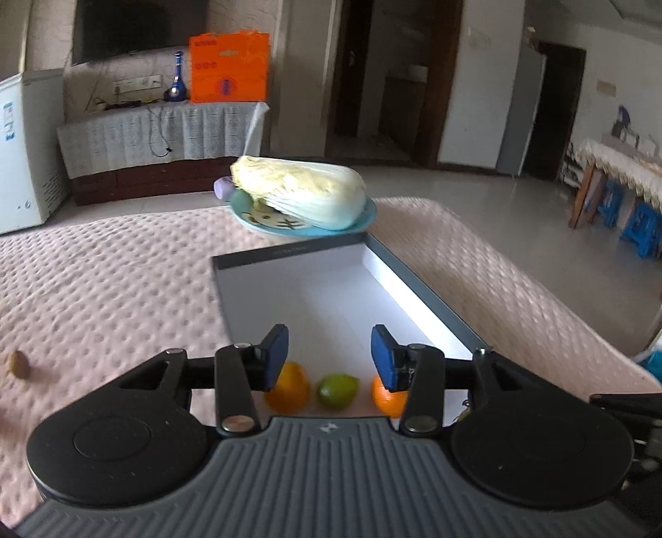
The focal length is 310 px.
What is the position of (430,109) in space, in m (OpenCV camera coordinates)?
(0.862, -1.287, 2.325)

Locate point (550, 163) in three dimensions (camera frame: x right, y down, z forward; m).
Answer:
(2.818, -1.224, 3.073)

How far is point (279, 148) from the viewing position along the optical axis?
2.003m

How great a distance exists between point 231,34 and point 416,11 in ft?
8.688

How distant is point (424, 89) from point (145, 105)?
235.7 cm

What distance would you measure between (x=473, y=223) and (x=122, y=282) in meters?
1.897

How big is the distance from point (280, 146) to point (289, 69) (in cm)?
54.0

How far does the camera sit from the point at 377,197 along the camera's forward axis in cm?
192.3

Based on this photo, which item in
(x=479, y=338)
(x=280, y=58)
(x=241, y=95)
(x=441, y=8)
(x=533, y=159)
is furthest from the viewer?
(x=533, y=159)

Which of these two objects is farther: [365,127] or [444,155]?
[365,127]

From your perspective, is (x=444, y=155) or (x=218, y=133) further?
(x=444, y=155)

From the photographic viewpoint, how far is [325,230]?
1.346 ft

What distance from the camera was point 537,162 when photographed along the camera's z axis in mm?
3039

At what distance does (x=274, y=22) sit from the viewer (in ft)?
4.987

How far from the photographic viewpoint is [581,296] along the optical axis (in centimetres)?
127.0

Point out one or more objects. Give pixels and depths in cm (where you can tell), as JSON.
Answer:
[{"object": "pink quilted bed", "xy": [104, 282], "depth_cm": 28.3}, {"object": "blue plate", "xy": [368, 215], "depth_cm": 41.5}, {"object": "small brown fruit", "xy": [19, 364]}, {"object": "grey box", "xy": [418, 286], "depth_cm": 27.8}, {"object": "small green fruit", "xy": [337, 390], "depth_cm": 19.3}, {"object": "cabbage", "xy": [302, 195], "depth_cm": 38.3}]

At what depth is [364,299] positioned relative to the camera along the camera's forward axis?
0.311 m

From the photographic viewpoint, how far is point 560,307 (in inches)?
12.70
